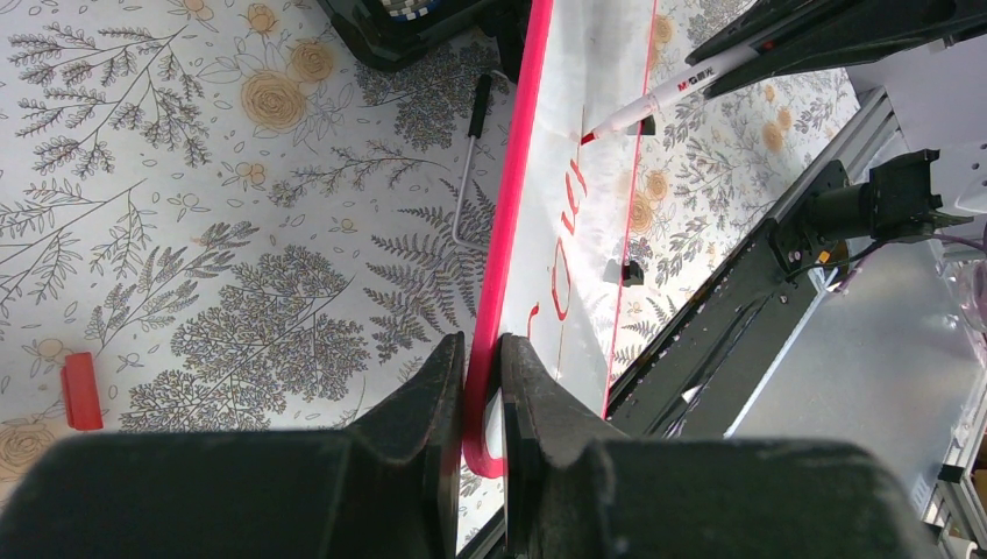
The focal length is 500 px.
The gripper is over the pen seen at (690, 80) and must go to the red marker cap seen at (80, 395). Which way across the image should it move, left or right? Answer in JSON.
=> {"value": "left"}
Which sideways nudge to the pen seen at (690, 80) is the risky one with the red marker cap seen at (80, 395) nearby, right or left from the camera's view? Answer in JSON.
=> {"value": "left"}
